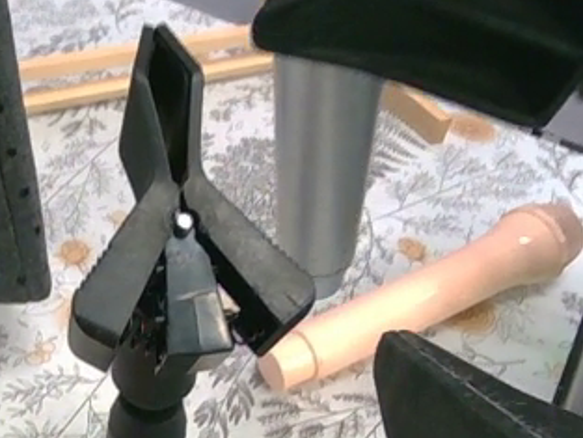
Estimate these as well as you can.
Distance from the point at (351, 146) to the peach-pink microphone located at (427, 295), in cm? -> 24
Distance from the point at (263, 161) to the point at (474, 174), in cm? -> 16
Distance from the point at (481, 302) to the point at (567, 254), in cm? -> 6
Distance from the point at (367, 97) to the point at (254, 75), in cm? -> 46
